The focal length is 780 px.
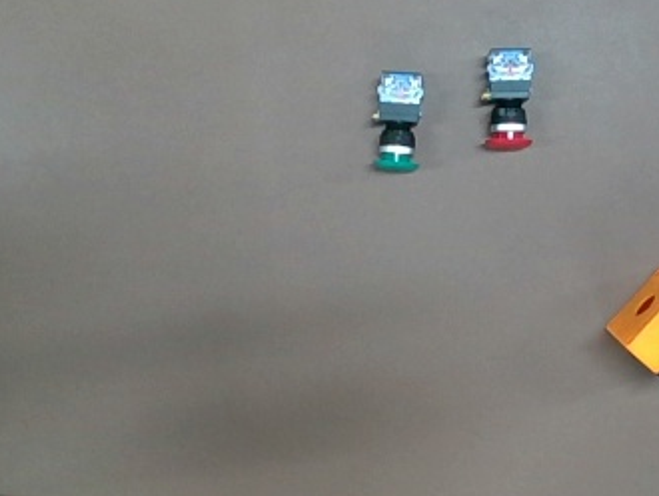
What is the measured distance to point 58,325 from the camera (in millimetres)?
715

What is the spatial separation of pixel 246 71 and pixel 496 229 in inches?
9.92

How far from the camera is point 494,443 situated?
2.231 feet

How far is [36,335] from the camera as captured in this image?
71.9 centimetres

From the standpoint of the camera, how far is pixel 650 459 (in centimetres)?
66.4

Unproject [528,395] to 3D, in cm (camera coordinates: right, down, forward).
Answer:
(17.6, 13.0, 67.1)

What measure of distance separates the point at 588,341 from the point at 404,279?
0.558 feet

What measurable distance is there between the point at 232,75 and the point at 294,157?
0.284 feet

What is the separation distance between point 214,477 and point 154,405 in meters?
0.09

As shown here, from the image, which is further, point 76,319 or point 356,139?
point 76,319

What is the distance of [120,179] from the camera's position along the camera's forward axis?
2.275 feet

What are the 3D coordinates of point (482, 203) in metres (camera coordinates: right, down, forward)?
(0.132, -0.038, 0.656)

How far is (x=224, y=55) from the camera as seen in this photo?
0.67m

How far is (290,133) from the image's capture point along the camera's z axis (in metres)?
0.67

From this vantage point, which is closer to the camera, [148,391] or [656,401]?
[656,401]

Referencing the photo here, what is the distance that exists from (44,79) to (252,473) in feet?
1.29

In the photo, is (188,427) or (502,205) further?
(188,427)

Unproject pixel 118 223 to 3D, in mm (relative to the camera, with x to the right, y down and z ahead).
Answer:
(-183, -22, 698)

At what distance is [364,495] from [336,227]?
9.68 inches

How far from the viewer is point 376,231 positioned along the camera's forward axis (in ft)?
2.20

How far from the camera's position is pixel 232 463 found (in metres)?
0.71
